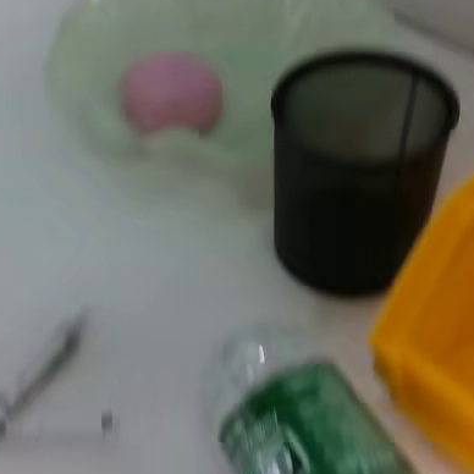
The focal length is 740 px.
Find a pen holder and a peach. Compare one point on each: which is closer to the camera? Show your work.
Pen holder: at (365, 171), depth ≈ 30.8 cm
Peach: at (170, 91), depth ≈ 44.1 cm
Comparison: 30.8 < 44.1
Answer: pen holder
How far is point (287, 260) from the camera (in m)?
0.389
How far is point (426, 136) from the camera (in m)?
0.347
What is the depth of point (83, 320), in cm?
38.1
